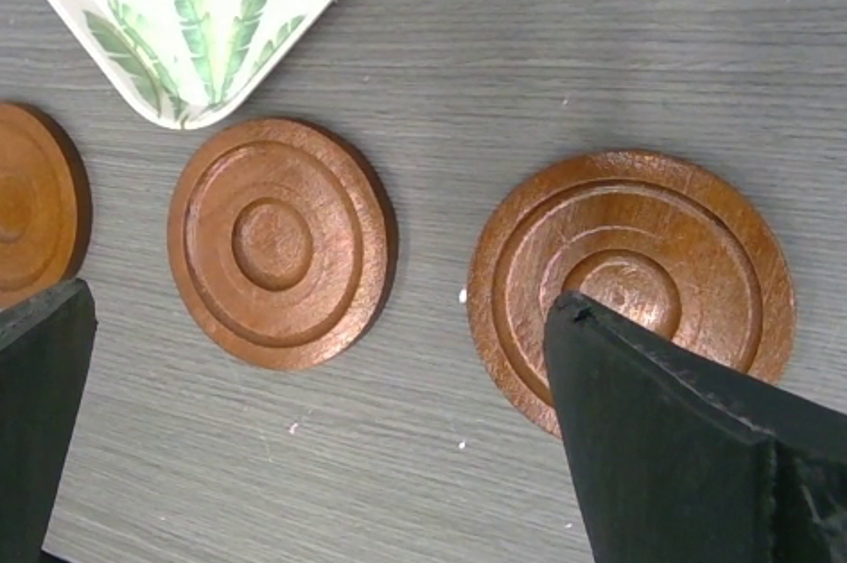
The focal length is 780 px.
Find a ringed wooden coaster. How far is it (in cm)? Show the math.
Pixel: (627, 228)
Edges: (471, 320), (777, 243)
Apparent span = sqrt((777 - 471)^2 + (320 - 243)^2) = 316 px
Physical span: about 10.6 cm
Distance from the camera = focal length * physical span / apparent span = 780 * 10.6 / 316 = 26.2 cm
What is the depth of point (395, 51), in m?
0.31
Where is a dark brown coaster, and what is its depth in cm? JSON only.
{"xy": [8, 192], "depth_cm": 40.8}
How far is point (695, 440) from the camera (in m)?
0.09
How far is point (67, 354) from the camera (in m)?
0.14
